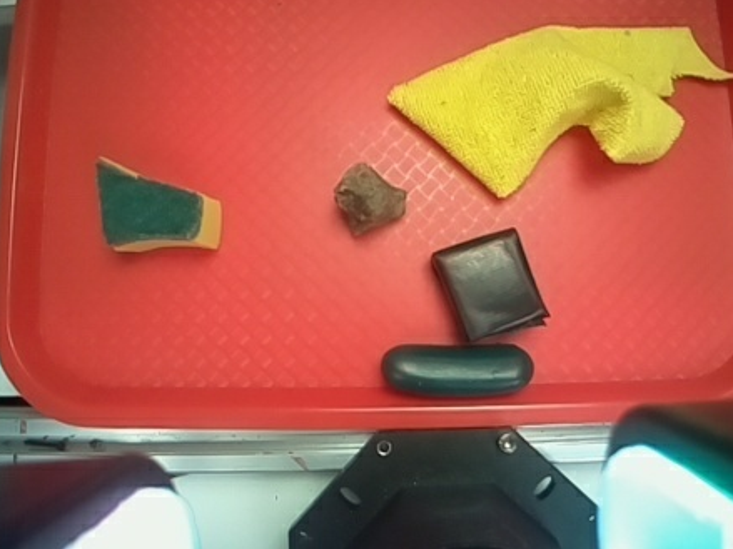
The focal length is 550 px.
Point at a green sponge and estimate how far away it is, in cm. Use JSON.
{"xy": [156, 211], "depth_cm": 25.6}
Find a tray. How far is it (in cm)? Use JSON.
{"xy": [45, 107], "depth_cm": 28.7}
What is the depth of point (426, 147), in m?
0.286
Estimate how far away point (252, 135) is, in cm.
28.6
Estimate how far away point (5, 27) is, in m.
0.300
